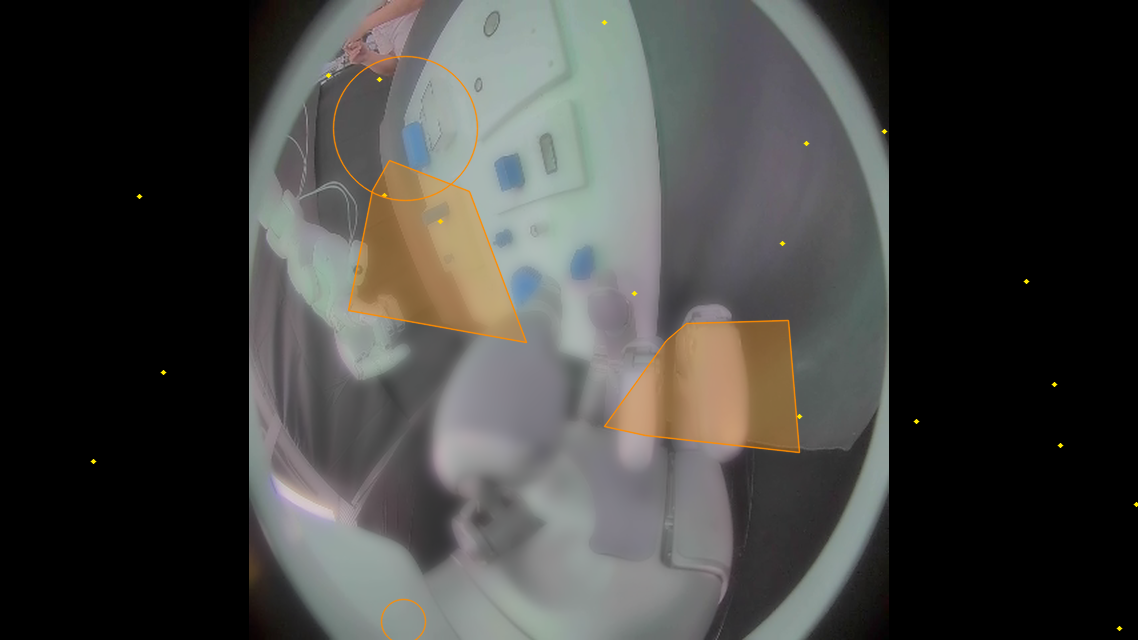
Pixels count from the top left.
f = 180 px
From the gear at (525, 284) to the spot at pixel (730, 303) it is 198 mm.
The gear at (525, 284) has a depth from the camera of 195 mm.
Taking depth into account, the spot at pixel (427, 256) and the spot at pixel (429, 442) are 835 mm apart.
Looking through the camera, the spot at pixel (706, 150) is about 71 mm away.
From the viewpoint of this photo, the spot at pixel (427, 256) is 386 mm away.
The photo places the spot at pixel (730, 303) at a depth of 107 mm.
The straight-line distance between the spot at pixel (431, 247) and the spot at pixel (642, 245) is 457 mm.
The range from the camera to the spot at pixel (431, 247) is 342 mm.
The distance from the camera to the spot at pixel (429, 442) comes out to 715 mm.
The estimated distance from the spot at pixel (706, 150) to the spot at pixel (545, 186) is 117 mm.
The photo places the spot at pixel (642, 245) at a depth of 122 mm.
